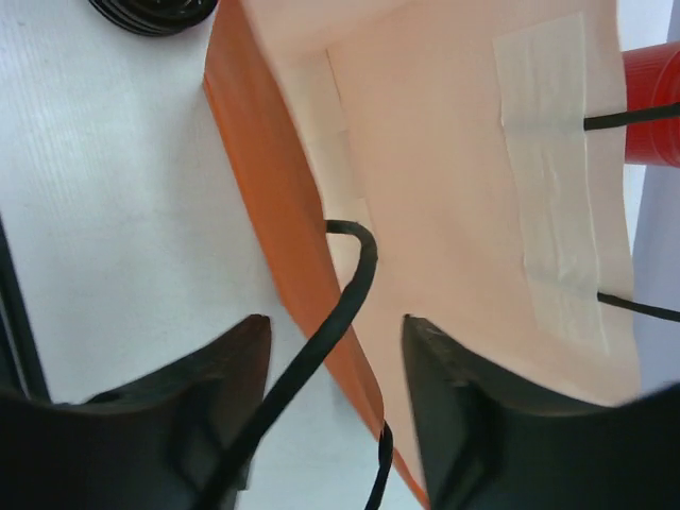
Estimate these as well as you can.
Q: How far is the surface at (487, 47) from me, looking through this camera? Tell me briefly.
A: Somewhere near 170 millimetres.
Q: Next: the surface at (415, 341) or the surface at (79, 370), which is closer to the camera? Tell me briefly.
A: The surface at (415, 341) is closest.
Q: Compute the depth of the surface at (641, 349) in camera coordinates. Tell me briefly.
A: Looks like 605 millimetres.
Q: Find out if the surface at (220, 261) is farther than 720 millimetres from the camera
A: No
